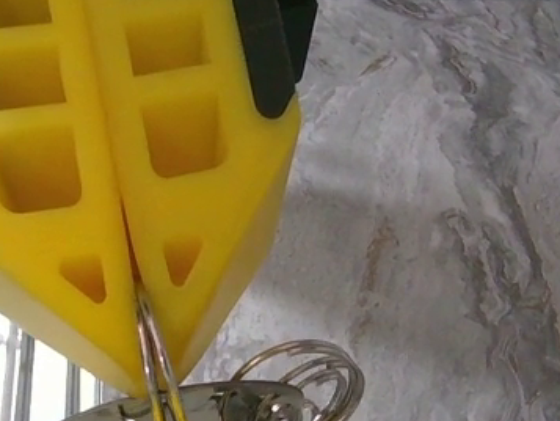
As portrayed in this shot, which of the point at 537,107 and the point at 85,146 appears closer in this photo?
the point at 85,146

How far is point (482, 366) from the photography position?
16.37 inches

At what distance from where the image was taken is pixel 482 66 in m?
0.63

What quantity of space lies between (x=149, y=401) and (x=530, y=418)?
0.38 meters

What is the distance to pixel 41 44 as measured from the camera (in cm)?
7.6

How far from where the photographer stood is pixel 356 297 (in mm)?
436

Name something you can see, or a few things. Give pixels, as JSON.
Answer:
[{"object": "keyring", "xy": [152, 369]}]

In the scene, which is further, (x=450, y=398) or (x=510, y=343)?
(x=510, y=343)

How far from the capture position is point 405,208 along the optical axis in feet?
1.63

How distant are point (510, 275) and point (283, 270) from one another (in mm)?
170

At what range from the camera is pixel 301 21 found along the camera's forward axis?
141mm

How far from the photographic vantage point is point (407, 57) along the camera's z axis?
627 millimetres

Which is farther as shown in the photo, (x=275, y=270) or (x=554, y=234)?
(x=554, y=234)

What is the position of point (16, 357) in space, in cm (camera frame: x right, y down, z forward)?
(-16.7, 9.3, 36.8)

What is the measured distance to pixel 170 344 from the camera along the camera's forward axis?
0.243ft

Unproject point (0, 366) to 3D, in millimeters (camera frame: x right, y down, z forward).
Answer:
(-175, 98, 362)

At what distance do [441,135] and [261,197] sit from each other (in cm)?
50.5

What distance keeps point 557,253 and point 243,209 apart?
466 millimetres
